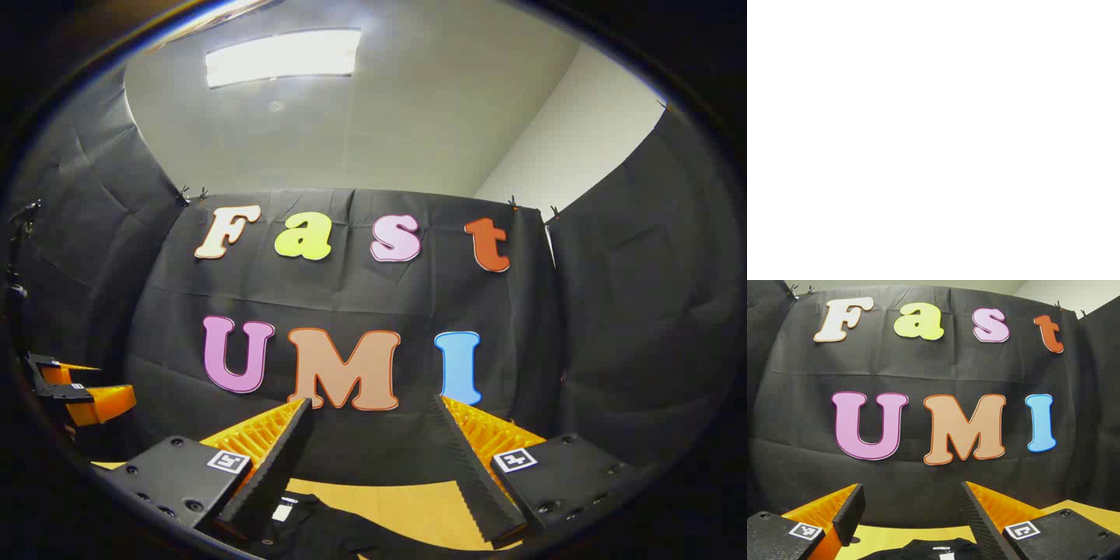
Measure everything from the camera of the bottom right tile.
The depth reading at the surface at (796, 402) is 65.4 cm.
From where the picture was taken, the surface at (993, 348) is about 77.6 cm away.
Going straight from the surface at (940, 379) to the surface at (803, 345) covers 67.7 cm.
